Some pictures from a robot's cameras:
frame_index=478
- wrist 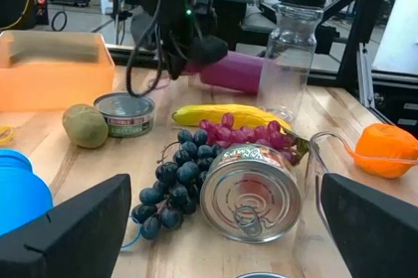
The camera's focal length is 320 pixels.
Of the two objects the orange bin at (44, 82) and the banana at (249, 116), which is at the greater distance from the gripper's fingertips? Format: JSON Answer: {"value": "orange bin"}
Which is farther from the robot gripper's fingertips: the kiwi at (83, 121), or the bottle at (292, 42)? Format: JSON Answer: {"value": "bottle"}
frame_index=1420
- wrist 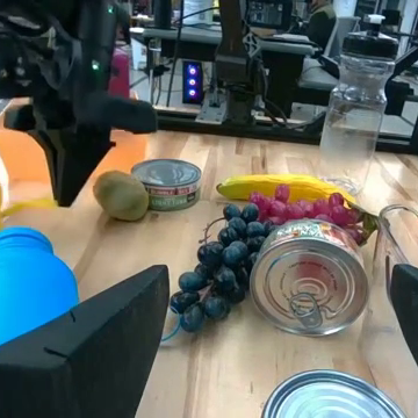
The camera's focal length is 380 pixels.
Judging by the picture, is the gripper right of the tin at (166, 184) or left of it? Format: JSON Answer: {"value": "right"}
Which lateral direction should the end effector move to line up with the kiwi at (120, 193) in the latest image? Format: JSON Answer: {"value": "left"}
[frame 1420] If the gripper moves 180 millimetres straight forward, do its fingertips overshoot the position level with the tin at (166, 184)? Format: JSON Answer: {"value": false}
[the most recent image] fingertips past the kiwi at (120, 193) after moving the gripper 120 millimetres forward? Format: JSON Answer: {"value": false}
